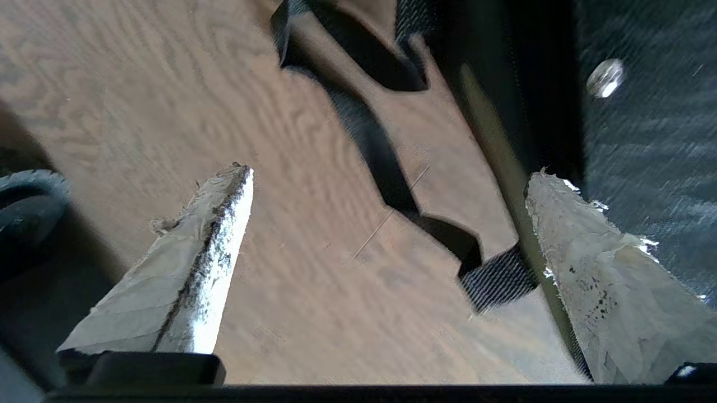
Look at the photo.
Depth estimate for point (383, 56), please. Answer in centimeters.
28.4cm
Distance of point (116, 70) from the lens in centimeters?
36.5cm
Tell which is farther away: point (289, 252) or point (360, 170).
point (289, 252)
Say the depth of point (124, 93). Answer in centimeters.
37.6cm
How far is point (383, 56) to point (276, 160) in centimeters?
14.9cm
What's the camera depth reading for point (312, 206) in centimeters?
37.9cm
I want to know how far point (276, 160) is from the camera. Answer in centimeters.
36.4cm
Between point (124, 93) and point (360, 170), how far is it in centimeters?
26.3cm
